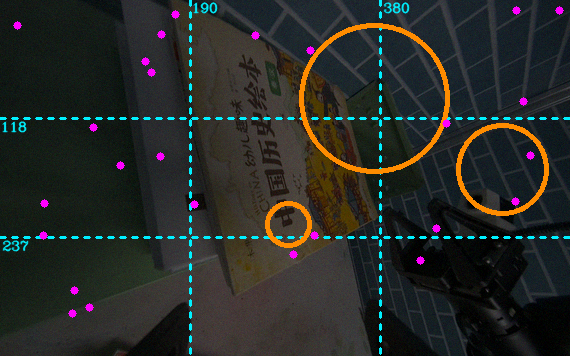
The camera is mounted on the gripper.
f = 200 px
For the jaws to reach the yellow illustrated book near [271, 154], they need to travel 6 millimeters left, 37 millimeters up and 105 millimeters forward.
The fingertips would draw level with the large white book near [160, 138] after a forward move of 63 millimeters.
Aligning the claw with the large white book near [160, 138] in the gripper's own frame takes 74 millimeters left and 59 millimeters up.
